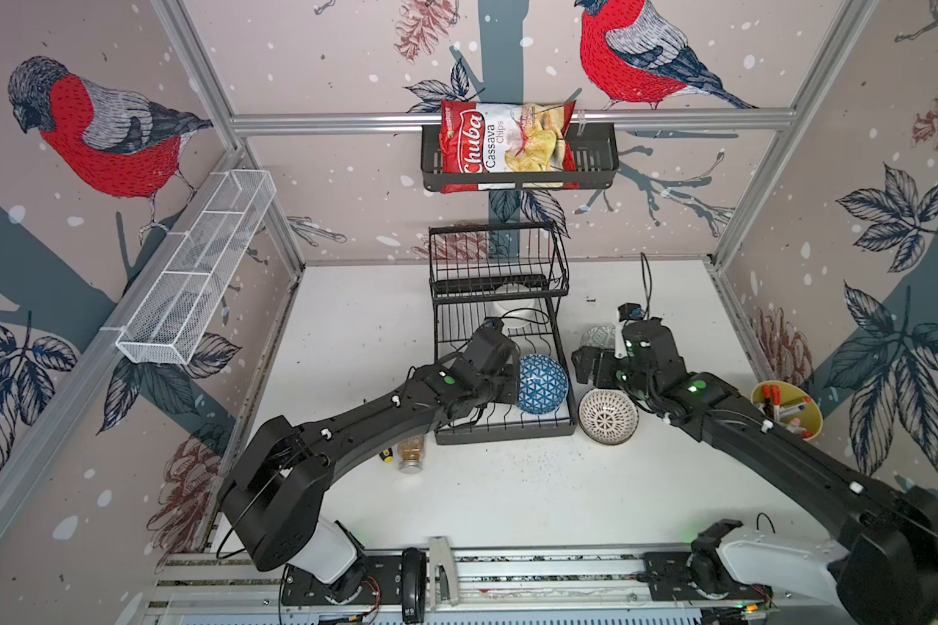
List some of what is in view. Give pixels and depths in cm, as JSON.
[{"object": "red cassava chips bag", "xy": [475, 137], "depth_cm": 88.8}, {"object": "aluminium base rail", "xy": [432, 599], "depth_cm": 70.7}]
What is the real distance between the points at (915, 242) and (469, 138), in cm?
76.4
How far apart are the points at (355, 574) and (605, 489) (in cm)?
47.1
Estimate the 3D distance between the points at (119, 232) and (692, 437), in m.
0.902
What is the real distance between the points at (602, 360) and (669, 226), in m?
0.630
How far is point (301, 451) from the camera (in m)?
0.459
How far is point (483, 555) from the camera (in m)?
0.784
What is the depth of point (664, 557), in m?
0.764
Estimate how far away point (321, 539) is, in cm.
55.4
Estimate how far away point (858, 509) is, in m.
0.426
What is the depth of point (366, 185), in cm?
109.9
